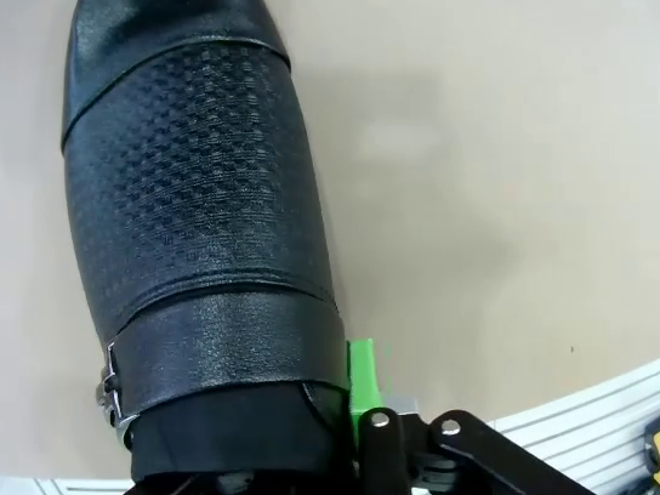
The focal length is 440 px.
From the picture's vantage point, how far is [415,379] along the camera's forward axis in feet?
0.651

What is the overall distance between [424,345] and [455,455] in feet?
0.336

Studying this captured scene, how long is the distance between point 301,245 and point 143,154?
54mm

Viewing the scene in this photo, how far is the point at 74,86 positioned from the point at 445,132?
14.3 centimetres

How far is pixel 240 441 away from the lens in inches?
3.58

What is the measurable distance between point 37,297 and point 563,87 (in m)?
0.263

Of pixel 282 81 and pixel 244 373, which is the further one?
pixel 282 81

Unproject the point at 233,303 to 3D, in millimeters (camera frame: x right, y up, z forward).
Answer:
(-23, -13, 103)

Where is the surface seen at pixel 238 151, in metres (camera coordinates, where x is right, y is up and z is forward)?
(-0.026, 0.027, 0.121)

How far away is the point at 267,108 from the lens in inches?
4.98

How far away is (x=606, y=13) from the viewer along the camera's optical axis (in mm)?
155

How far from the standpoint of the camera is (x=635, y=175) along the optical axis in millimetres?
176

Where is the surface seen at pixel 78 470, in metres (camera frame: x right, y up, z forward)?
(-0.152, -0.134, 0.210)

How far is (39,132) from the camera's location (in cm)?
16.0

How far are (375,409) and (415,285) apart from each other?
3.31 inches

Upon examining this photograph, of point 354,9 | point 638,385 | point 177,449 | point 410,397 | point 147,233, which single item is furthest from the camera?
point 638,385

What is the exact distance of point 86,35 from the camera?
12.9 centimetres

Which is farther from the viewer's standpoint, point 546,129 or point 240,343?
point 546,129

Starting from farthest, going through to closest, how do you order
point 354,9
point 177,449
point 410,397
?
point 410,397 > point 354,9 > point 177,449

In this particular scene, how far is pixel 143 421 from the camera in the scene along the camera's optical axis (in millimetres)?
96

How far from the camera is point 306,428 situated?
98mm

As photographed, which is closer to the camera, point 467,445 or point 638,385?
point 467,445

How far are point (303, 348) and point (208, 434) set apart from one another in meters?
0.031
